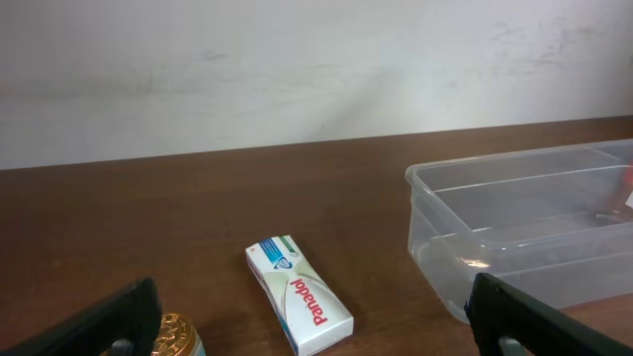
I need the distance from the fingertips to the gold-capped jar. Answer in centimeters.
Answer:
The gap from the gripper tips to the gold-capped jar is around 16.5cm.
